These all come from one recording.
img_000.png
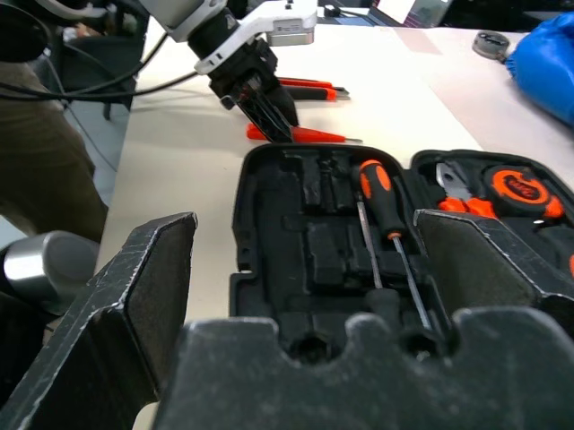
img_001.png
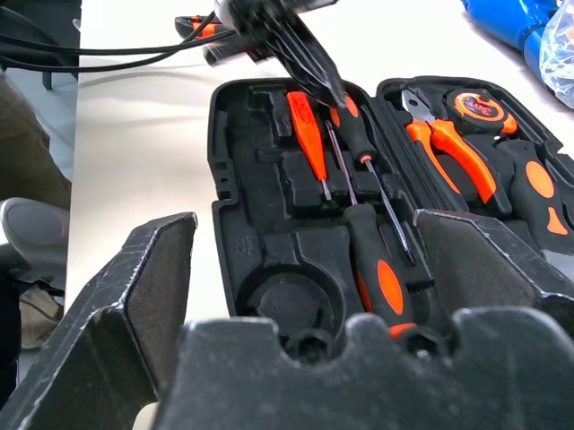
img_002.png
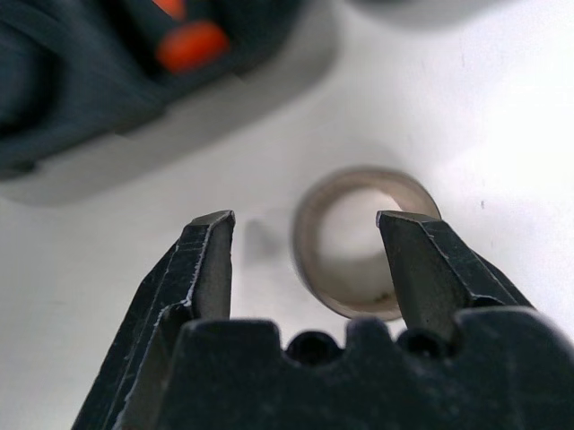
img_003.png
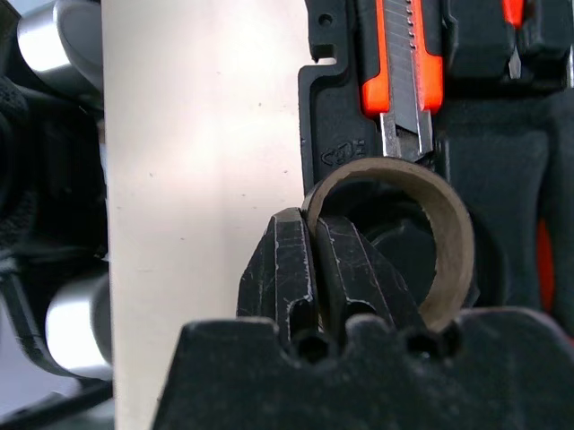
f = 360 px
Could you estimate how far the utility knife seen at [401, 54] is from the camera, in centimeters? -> ~12.4 centimetres
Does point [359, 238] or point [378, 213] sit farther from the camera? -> Point [378, 213]
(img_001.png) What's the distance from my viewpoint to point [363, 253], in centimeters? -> ~21.4 centimetres
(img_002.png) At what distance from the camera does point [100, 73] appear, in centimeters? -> ~10.4 centimetres
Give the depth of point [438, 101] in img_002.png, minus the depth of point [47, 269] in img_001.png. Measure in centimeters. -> -23.4 centimetres
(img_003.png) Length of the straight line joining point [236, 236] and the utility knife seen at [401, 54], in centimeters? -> ~9.0 centimetres
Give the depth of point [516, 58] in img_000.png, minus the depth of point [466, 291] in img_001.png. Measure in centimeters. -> 40.2 centimetres
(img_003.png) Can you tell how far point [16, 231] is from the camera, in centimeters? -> ~23.3 centimetres
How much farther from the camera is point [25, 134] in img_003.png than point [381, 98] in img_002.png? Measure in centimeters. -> 10.7 centimetres
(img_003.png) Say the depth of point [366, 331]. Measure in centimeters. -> ~6.0 centimetres
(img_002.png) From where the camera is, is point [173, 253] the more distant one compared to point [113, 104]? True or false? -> False
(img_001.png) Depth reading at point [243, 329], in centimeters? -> ~4.9 centimetres
